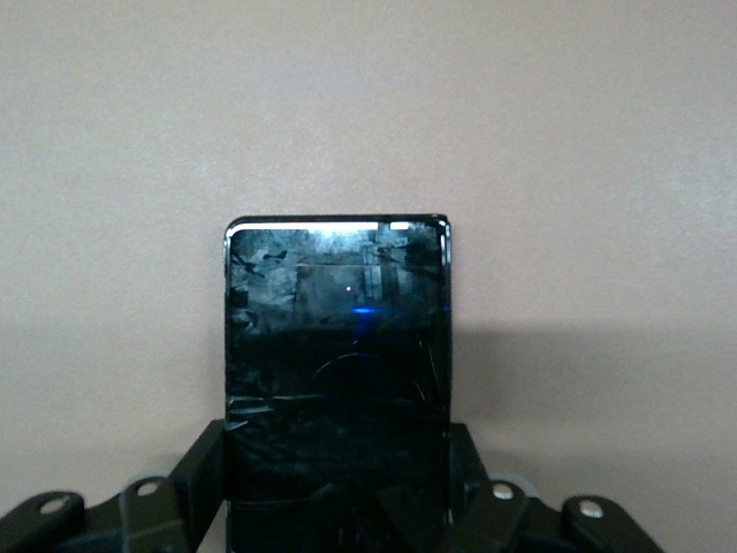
(1) Where along the depth axis is the spot at pixel (565, 524), counting from the camera?
Solution: About 10.4 cm.
(2) How far away from the viewer does the black phone sit?
Solution: The camera is 13.9 cm from the black phone.
(3) Tell me the distance from the viewpoint to the spot at pixel (542, 277).
Solution: Around 15.2 cm.
